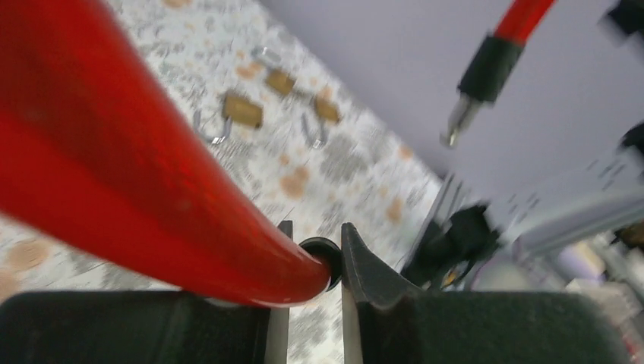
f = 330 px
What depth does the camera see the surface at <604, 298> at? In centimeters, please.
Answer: It's about 84.4 centimeters away.
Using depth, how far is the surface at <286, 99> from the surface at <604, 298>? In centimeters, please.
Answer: That's roughly 95.3 centimeters.
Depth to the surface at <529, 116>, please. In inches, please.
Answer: Maybe 28.1 inches.
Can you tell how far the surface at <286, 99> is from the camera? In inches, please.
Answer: Approximately 26.1 inches.
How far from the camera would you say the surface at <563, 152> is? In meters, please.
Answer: I'd estimate 0.714 meters.
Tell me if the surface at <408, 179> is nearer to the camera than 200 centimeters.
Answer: Yep.
